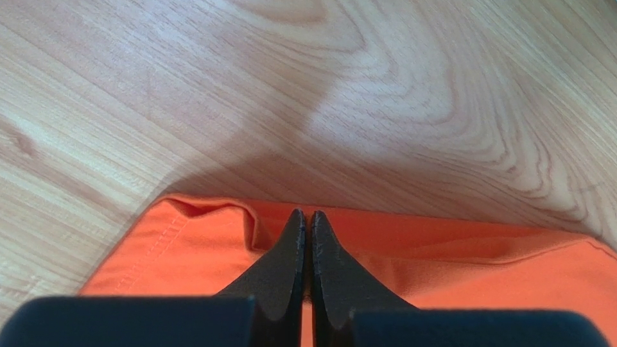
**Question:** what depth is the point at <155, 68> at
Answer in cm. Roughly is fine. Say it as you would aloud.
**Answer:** Sixteen centimetres.

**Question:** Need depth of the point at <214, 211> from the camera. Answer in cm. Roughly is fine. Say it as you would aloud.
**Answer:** Nineteen centimetres.

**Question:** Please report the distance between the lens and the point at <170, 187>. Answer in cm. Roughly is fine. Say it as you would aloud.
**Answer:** Nineteen centimetres.

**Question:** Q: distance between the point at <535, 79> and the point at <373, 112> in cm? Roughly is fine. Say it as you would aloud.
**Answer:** Seven centimetres.

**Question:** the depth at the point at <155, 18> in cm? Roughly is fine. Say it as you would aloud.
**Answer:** Fifteen centimetres.

